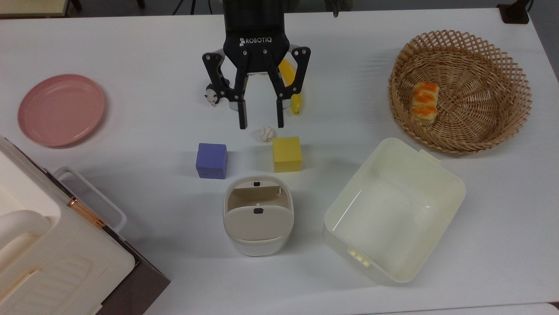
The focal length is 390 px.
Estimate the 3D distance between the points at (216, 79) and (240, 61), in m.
0.041
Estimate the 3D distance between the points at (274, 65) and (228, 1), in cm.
9.1
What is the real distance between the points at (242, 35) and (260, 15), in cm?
4.1
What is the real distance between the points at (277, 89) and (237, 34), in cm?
8.3
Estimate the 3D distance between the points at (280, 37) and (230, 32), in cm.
6.2
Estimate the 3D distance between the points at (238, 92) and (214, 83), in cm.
3.3
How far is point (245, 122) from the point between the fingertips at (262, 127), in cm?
2.4
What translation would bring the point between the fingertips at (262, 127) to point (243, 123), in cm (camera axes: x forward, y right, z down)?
-0.9, -2.4, -0.5
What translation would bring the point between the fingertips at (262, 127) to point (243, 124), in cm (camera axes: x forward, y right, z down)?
-1.0, -2.5, -0.3
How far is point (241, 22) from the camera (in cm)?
45.2
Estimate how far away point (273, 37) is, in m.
0.478
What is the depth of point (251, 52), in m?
0.485
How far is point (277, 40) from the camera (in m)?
0.479
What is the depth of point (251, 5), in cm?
44.5
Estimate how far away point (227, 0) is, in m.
0.455
